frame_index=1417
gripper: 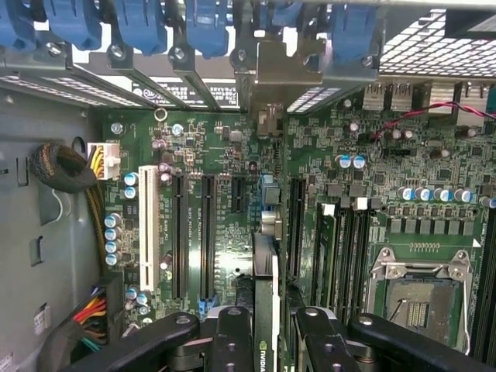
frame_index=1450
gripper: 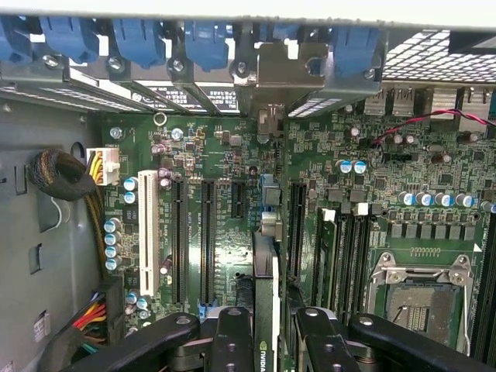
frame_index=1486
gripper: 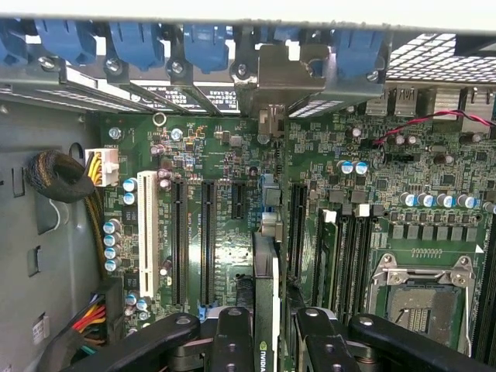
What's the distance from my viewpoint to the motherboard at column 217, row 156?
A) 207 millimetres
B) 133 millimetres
A
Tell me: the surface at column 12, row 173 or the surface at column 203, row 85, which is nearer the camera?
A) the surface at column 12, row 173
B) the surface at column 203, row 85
B
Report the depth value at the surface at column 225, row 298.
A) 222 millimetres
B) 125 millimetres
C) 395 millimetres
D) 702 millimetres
A
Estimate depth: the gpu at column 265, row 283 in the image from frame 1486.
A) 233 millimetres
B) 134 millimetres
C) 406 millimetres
B
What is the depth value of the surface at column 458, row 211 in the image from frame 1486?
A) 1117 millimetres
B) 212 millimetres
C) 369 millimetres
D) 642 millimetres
B
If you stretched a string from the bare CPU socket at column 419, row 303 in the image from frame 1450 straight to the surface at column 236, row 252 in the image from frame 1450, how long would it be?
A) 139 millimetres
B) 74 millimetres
A
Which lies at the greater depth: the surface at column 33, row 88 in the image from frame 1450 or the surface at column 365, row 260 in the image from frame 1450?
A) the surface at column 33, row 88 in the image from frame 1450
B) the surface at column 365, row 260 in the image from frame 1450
B
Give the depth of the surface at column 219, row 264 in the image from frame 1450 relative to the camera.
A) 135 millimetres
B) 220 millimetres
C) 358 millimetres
B
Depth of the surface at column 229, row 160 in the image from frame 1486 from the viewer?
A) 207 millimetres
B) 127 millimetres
A
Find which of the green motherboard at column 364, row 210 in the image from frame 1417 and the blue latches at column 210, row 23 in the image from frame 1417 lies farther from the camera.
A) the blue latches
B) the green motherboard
B
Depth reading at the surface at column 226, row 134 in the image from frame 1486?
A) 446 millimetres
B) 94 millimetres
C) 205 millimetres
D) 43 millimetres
C
